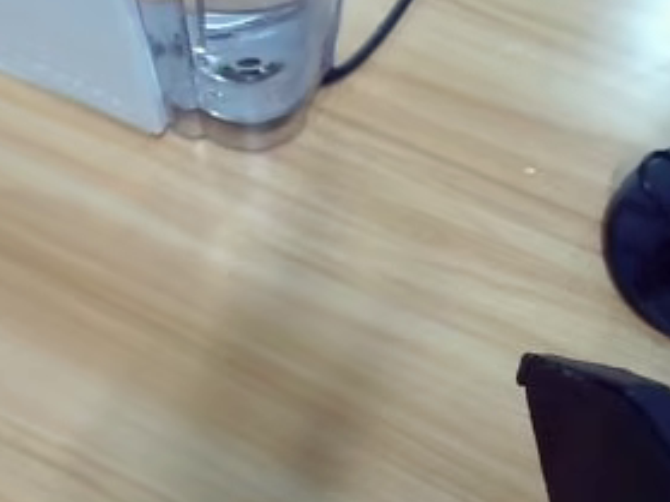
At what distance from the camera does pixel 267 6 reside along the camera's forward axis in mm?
311

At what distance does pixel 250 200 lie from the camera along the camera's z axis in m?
0.385

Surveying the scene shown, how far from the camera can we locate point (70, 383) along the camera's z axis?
337mm

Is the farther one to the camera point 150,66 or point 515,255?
point 515,255

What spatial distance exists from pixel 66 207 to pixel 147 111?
65mm

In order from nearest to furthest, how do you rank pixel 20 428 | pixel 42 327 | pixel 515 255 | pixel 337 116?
pixel 20 428 → pixel 42 327 → pixel 515 255 → pixel 337 116

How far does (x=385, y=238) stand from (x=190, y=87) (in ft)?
0.396

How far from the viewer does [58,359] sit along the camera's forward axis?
0.343 meters

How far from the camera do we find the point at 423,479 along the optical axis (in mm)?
328

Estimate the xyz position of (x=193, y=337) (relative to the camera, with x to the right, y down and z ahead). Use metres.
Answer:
(-0.070, 0.042, 0.351)

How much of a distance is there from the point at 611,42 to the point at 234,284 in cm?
24.3

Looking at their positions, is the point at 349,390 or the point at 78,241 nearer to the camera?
the point at 349,390

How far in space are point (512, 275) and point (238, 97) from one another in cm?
16.0

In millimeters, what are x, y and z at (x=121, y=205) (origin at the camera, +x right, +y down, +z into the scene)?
(-113, -25, 381)

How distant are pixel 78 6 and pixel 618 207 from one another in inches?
10.66

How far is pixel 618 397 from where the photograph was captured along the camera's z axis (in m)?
0.095

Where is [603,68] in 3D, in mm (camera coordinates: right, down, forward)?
(140, -93, 427)

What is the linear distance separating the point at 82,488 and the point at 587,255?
0.899ft

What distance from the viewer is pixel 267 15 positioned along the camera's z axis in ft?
1.040

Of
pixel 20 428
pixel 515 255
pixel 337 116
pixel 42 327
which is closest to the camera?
pixel 20 428

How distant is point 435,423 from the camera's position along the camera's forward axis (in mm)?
340

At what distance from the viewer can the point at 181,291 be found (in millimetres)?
362
